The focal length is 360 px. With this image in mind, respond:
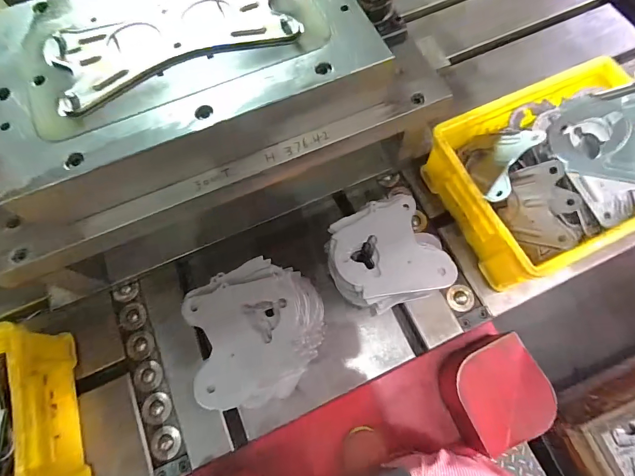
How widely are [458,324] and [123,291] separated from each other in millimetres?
565

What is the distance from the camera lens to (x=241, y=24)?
455 millimetres

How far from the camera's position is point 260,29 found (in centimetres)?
44.9

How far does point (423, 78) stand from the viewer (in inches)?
20.13

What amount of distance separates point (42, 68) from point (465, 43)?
32.60 inches

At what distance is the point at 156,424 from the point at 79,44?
0.54 metres

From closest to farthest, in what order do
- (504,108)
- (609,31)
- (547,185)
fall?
(547,185), (504,108), (609,31)

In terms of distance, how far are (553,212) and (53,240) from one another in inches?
26.90

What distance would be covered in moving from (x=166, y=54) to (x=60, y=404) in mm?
500

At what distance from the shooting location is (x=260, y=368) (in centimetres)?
44.6

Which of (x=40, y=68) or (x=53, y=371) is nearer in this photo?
(x=40, y=68)

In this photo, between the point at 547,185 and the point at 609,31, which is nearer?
the point at 547,185

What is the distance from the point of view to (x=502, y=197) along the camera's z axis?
0.51 meters

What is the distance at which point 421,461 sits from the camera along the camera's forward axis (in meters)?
0.45

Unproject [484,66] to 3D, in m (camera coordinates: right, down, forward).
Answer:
(0.358, -0.366, 0.751)

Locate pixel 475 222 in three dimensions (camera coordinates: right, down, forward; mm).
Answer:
(232, -22, 524)

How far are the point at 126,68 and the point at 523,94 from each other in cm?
57.1

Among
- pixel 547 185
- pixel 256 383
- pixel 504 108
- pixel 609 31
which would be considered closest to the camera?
pixel 256 383

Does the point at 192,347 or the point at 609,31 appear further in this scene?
the point at 609,31

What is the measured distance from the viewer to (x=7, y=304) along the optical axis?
683 mm

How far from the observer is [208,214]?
59.6 centimetres

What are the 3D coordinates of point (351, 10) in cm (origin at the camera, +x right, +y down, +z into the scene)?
(4.4, -29.5, 45.7)

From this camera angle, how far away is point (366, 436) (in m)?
0.53
